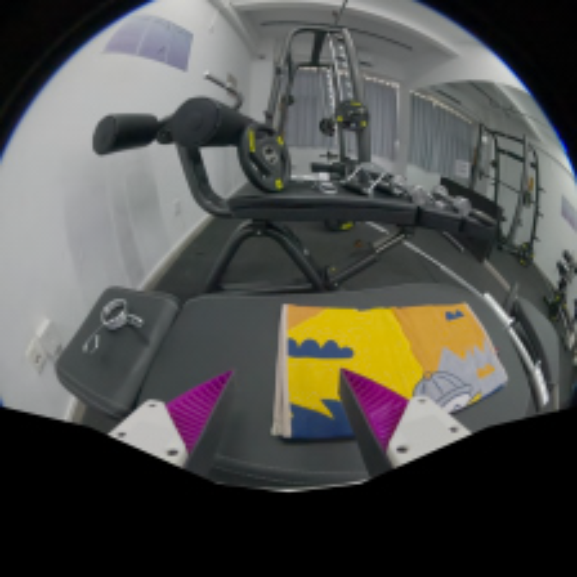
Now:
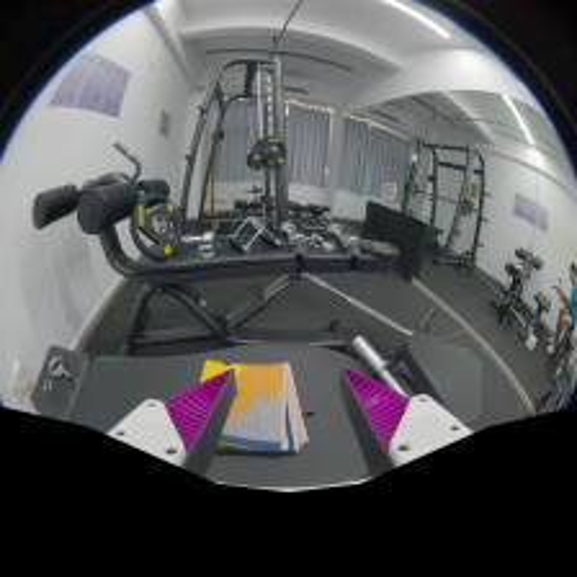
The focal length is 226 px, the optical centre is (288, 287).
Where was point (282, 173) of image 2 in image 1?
[364, 137]
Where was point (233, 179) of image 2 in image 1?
[302, 145]
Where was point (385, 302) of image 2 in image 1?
[464, 278]
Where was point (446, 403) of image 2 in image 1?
[549, 362]
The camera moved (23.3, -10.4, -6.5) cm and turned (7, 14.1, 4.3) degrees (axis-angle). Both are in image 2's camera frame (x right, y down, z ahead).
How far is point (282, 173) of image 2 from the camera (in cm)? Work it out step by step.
Match in image 1: (364, 137)
Lens distortion: too large to triangulate
Depth by eye ≈ 202.1 cm
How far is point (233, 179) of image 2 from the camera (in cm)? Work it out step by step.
Match in image 1: (302, 145)
Lens distortion: too large to triangulate
Depth by eye ≈ 413.6 cm
